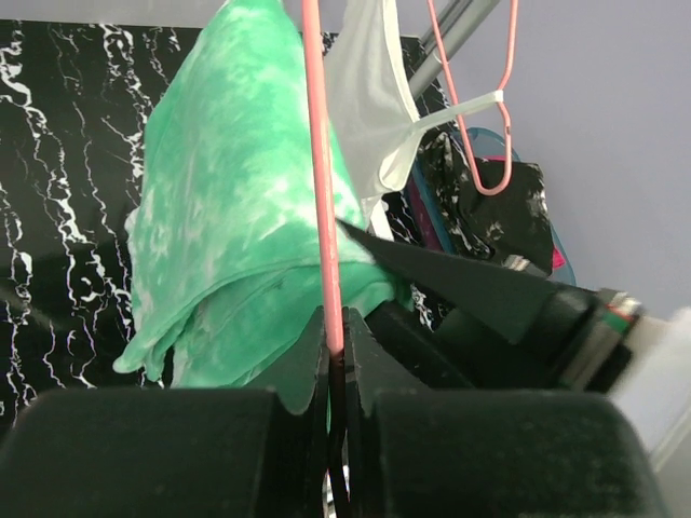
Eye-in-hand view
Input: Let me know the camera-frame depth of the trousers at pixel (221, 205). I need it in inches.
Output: It's roughly 7.5in from the lens.
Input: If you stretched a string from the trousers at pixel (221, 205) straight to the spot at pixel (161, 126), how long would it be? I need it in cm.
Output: 9.4cm
